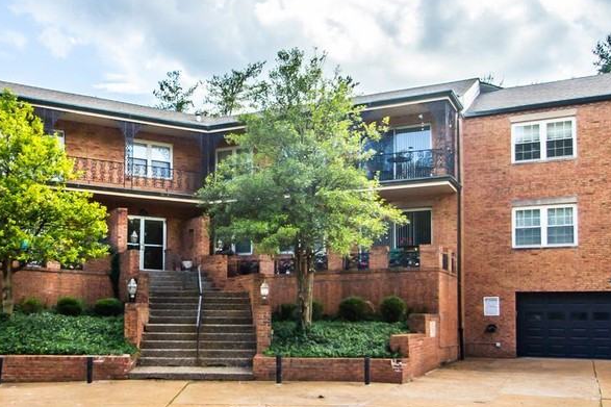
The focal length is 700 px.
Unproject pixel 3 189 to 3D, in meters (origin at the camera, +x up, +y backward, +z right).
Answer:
(0.30, -14.97, -6.77)

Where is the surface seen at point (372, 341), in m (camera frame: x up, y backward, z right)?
(-3.16, -15.96, 1.47)

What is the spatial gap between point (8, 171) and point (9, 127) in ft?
3.35

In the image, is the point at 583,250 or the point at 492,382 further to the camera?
the point at 583,250

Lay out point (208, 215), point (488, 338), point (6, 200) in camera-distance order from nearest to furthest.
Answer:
point (6, 200), point (208, 215), point (488, 338)

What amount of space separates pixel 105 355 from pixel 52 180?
16.7 feet

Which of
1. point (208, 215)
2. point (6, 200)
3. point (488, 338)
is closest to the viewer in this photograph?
point (6, 200)

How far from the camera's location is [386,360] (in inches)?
582

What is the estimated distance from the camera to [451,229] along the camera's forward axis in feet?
71.8

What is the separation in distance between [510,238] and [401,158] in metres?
4.04

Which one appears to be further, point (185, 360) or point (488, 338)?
point (488, 338)

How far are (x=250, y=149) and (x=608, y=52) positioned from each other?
110ft

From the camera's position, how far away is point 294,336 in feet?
53.8

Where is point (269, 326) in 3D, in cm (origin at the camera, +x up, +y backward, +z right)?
(-282, -1581, -86)

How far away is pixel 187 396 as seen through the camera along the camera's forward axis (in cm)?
1236

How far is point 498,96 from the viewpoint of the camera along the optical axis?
23.9m

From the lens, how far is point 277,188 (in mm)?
16216

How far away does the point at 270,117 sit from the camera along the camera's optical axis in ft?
55.3

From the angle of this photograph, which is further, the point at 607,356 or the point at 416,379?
the point at 607,356

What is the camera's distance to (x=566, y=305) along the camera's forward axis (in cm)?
2104

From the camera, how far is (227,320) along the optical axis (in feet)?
57.8

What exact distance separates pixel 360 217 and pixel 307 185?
1454mm

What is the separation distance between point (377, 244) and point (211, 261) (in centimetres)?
511
